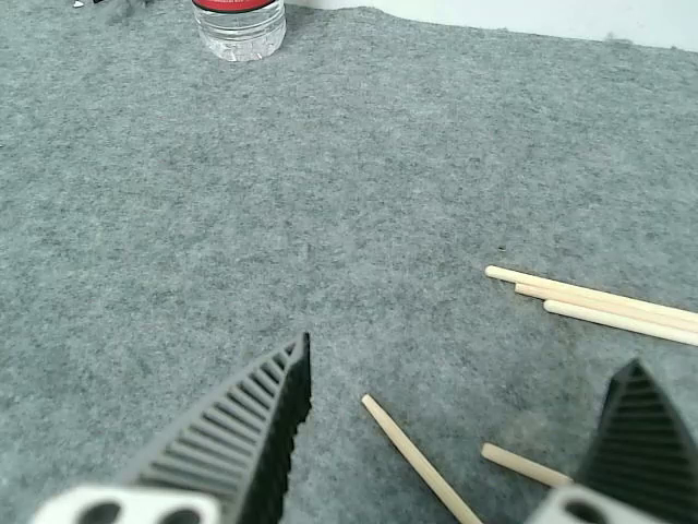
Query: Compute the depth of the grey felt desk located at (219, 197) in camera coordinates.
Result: 0.238 m
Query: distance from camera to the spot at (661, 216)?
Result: 0.233 m
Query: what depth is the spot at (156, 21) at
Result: 0.330 m
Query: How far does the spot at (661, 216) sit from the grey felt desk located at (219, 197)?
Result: 0.209 m
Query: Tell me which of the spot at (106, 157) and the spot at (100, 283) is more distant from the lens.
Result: the spot at (106, 157)
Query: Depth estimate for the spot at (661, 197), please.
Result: 0.240 m
